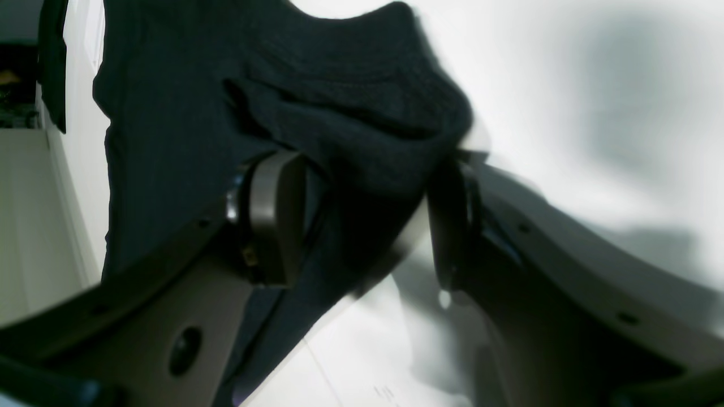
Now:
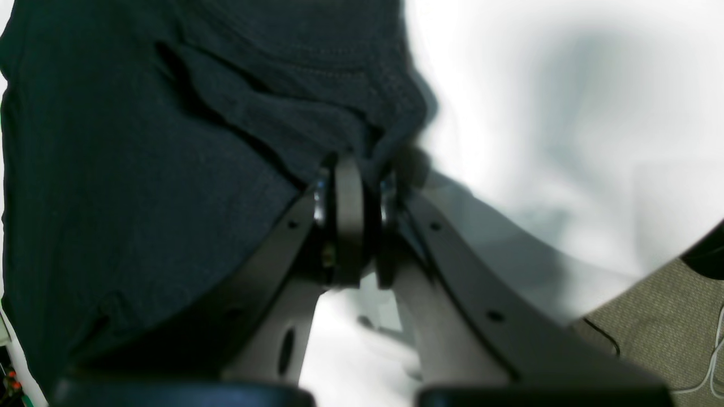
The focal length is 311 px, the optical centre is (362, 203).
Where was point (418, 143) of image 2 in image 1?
moved
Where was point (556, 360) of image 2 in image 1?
on the gripper
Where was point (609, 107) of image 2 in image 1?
out of view
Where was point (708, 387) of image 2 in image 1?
out of view
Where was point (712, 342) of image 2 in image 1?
out of view
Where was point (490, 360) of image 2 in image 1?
on the gripper
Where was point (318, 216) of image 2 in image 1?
on the gripper
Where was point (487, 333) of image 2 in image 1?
on the gripper
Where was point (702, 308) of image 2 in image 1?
out of view
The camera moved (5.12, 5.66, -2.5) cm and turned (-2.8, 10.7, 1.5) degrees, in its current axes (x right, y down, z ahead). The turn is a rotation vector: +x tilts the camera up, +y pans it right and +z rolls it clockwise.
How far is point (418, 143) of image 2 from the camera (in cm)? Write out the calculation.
Same point in image 1: it moved, so can't triangulate
Depth by eye ≈ 10.7 cm
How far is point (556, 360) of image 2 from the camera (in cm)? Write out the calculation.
Same point in image 1: it moves with the camera, so can't triangulate
Depth by eye ≈ 4.8 cm
